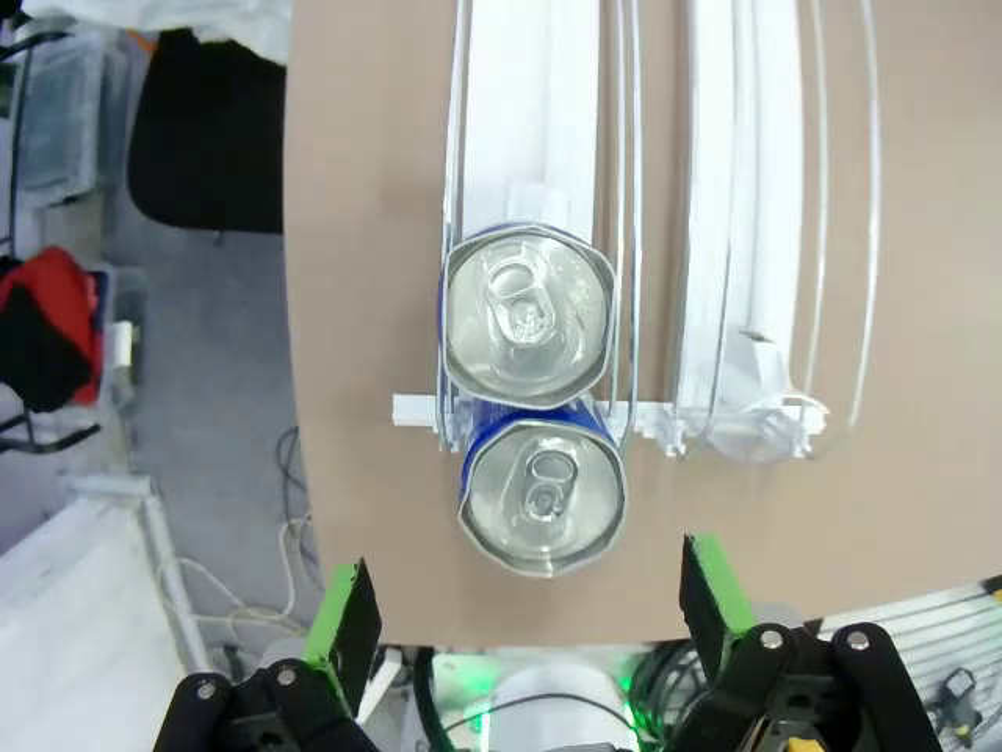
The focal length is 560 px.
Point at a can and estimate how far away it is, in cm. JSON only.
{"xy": [544, 478], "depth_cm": 16.5}
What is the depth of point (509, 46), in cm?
24.9
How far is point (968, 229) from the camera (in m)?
0.274
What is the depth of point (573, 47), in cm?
24.8
